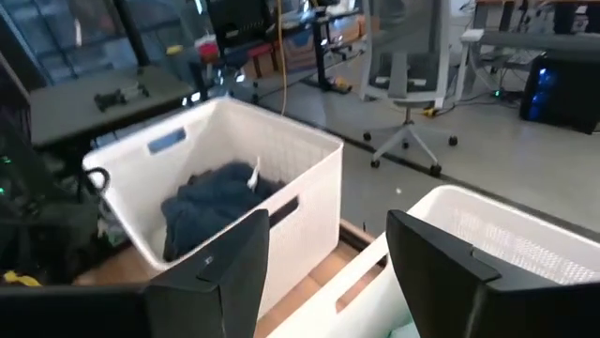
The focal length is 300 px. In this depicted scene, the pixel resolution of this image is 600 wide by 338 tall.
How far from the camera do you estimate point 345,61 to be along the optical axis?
151.28 inches

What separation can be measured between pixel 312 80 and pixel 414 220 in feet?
12.367

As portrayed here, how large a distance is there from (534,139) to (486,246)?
7.758 feet

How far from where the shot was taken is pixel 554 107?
7.232ft

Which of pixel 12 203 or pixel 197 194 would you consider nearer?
pixel 12 203

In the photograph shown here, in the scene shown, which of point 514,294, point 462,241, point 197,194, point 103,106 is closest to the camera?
point 514,294

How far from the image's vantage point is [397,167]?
2116 mm

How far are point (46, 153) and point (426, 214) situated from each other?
1.029m

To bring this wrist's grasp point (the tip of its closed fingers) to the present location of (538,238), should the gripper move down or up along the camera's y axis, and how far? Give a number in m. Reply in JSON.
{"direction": "down", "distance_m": 0.048}

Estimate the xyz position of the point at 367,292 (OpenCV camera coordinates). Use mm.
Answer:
(65, 125, 313)

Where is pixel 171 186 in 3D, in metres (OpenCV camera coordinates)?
(-0.294, 0.036, 0.673)

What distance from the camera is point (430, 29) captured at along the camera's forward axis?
1638 mm

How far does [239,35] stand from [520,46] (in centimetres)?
203.4

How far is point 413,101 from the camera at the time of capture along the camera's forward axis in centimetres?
180.8

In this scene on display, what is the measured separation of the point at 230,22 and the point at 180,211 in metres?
2.071

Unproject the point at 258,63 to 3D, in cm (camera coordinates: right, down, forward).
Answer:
(-55.7, -129.4, 369.6)

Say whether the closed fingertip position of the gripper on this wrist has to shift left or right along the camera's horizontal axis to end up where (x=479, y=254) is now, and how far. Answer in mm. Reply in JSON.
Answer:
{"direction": "right", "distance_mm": 31}

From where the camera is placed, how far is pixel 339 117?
2.845 metres

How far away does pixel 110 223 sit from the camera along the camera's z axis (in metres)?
0.674

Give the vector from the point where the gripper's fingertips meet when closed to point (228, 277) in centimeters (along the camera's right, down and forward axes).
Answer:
(-2.6, 0.3, -4.7)

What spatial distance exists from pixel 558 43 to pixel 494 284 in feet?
8.970

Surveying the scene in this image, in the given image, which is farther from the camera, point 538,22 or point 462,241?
point 538,22

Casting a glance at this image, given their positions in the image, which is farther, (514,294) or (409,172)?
(409,172)

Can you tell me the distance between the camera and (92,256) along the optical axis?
0.629m

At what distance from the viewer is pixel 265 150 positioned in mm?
636

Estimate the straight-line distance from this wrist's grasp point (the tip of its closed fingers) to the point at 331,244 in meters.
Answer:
0.448

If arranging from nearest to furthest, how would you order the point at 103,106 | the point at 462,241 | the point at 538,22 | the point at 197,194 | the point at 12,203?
1. the point at 462,241
2. the point at 12,203
3. the point at 197,194
4. the point at 103,106
5. the point at 538,22
